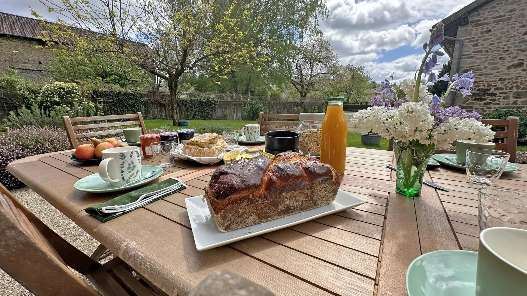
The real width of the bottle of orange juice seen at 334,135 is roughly 7.4 centimeters.
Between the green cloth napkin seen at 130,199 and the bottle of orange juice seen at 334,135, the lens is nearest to the green cloth napkin.
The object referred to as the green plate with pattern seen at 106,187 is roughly 22.7 centimeters long.
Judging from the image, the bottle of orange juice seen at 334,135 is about 22.3 centimeters long.
